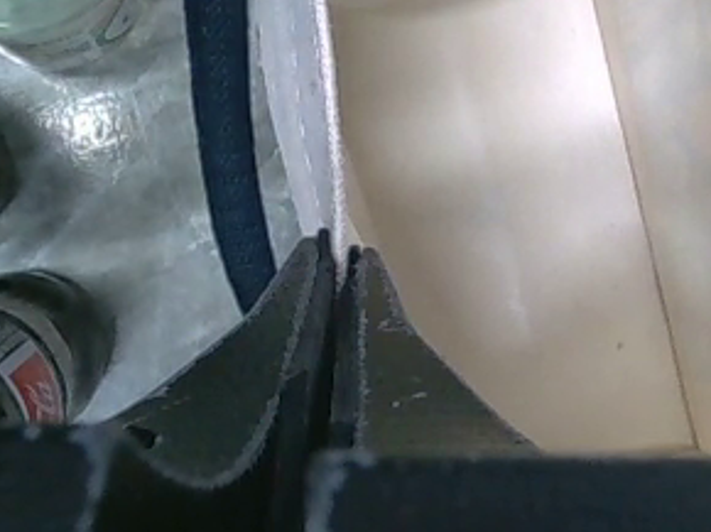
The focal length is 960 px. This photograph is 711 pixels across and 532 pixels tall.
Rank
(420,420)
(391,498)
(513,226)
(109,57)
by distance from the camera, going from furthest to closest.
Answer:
(513,226) → (109,57) → (420,420) → (391,498)

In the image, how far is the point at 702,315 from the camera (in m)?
0.38

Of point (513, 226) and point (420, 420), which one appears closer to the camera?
point (420, 420)

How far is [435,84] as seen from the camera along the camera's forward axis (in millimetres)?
388

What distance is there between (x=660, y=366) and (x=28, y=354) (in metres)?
0.27

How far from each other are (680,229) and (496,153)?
0.08m

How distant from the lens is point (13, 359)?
0.809ft

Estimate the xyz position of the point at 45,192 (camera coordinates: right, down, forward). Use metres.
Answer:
(-0.119, -0.029, 0.372)

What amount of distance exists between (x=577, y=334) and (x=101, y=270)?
19.6cm

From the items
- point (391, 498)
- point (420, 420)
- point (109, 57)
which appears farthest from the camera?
point (109, 57)

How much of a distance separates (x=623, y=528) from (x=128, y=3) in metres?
0.31

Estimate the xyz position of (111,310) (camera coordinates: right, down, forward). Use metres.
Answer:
(-0.094, 0.016, 0.380)

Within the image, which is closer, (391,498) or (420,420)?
(391,498)

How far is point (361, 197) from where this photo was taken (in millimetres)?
386

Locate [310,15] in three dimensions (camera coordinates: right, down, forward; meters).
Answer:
(-0.006, -0.036, 0.134)

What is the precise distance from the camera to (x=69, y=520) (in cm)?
3.6

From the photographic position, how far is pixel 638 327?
16.18 inches

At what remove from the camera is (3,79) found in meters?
0.36

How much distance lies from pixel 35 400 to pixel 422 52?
214mm

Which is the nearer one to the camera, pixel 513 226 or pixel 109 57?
pixel 109 57

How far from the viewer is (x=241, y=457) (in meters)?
0.07

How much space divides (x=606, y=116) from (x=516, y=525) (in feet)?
1.27

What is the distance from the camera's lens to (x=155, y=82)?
1.227 ft
